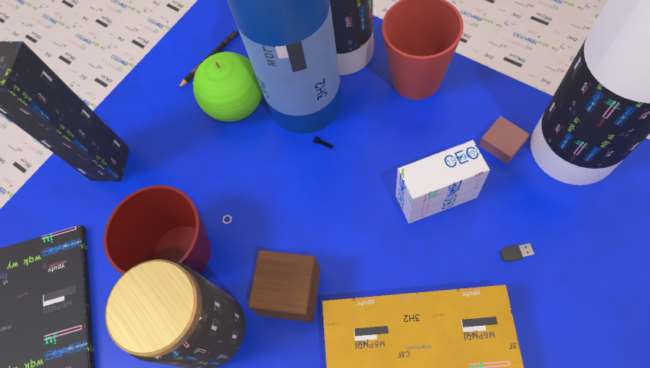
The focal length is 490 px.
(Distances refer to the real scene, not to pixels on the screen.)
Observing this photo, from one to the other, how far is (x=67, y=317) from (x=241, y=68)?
314 mm

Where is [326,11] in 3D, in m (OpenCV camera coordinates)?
(0.002, -0.152, 0.433)

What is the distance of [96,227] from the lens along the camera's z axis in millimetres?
550

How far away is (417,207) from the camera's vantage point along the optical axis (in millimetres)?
476

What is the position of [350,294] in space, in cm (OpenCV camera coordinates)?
(2.6, 11.1, 49.1)

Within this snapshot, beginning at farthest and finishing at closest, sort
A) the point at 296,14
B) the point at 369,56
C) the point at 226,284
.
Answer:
the point at 369,56
the point at 226,284
the point at 296,14

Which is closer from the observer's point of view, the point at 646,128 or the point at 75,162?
the point at 646,128

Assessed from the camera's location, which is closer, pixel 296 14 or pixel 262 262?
pixel 296 14

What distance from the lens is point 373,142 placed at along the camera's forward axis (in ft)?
1.825

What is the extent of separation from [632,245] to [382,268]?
244 mm

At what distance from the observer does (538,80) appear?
1.611m

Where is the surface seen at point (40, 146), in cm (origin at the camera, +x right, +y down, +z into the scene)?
(-99.3, -13.0, 171.4)

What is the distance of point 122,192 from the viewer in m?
0.565

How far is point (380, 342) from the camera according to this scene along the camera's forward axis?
0.437 meters

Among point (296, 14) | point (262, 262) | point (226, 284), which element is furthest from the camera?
point (226, 284)

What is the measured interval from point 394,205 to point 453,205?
0.200ft

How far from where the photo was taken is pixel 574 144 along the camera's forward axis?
45.4cm

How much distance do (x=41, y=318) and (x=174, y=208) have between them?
0.579 ft

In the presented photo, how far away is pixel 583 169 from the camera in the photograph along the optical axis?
1.576 ft

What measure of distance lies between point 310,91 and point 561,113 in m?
0.237

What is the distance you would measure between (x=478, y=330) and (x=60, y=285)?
1.382ft

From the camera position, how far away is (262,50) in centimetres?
43.9
